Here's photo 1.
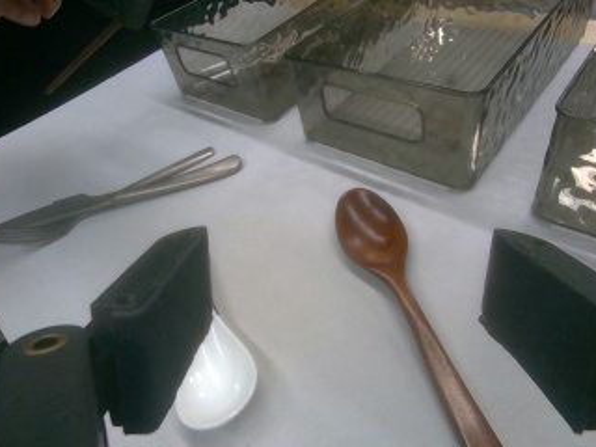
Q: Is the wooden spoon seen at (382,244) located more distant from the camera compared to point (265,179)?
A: No.
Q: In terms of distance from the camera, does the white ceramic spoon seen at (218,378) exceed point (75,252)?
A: No.
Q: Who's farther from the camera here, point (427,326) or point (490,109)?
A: point (490,109)
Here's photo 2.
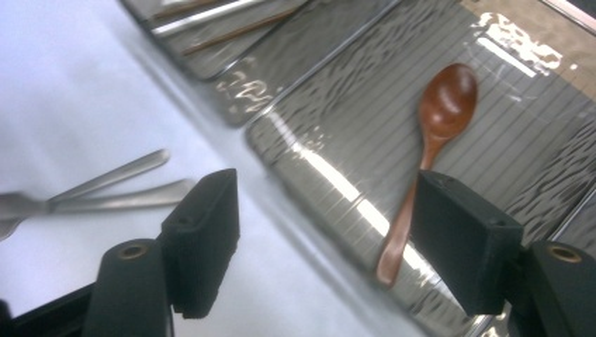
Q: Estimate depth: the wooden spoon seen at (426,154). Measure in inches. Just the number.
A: 9.4
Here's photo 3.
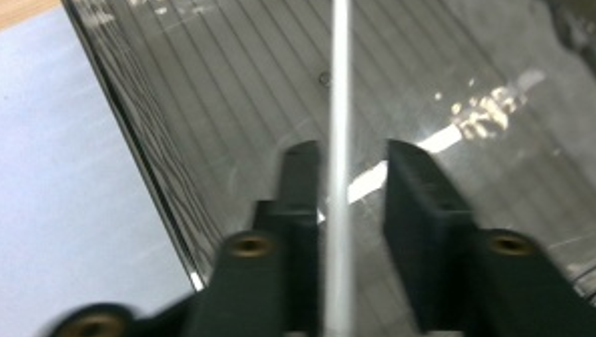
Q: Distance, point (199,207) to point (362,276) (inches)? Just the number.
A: 2.7
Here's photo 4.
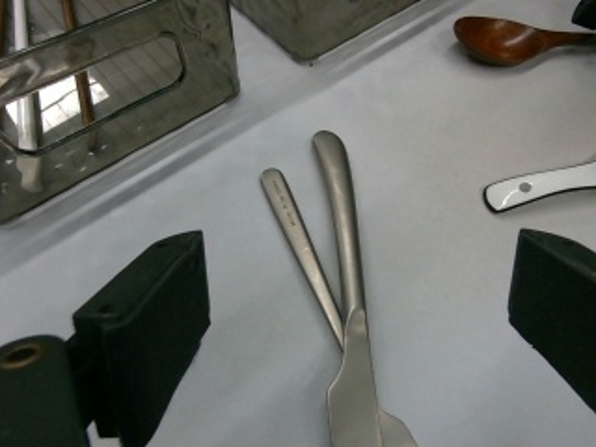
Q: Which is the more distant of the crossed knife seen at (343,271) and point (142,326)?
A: crossed knife seen at (343,271)
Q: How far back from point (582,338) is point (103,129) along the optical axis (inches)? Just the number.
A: 5.0
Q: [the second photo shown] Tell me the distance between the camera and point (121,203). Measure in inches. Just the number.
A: 9.6
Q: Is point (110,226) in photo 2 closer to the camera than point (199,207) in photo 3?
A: No.
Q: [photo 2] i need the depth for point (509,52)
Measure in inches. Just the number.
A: 10.4
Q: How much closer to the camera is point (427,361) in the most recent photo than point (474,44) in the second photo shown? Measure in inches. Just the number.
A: 3.5
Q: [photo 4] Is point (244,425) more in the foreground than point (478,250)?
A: Yes.
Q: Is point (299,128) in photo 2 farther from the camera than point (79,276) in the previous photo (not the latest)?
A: Yes.
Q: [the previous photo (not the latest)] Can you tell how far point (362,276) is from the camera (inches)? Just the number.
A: 6.9
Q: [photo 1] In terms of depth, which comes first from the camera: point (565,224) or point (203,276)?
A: point (203,276)
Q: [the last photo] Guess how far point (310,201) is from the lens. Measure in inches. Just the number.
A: 8.5
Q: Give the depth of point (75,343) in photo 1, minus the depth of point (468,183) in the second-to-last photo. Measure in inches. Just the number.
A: -4.8
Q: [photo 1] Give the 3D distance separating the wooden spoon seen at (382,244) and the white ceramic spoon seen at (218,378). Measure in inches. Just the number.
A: 4.7
